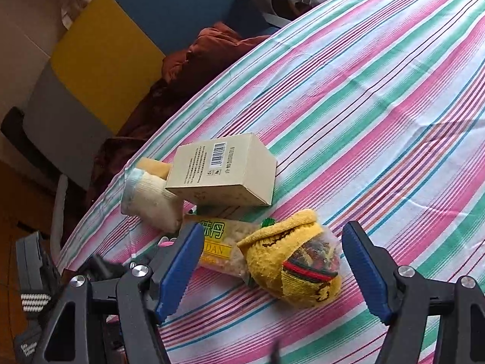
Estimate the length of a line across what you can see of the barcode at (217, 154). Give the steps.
True size ≈ 2.3 cm
Edge pixels: (215, 167), (220, 142)
Size in the image = sqrt((220 - 215)^2 + (167 - 142)^2) = 25 px
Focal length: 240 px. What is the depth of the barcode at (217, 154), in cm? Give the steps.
Depth = focal length * true size / size in the image = 240 * 2.3 / 25 = 22.1 cm
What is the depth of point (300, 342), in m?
0.140
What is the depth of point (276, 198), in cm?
21.7
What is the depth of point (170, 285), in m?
0.073
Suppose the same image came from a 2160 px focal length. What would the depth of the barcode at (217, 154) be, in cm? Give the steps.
Depth = focal length * true size / size in the image = 2160 * 2.3 / 25 = 198.7 cm
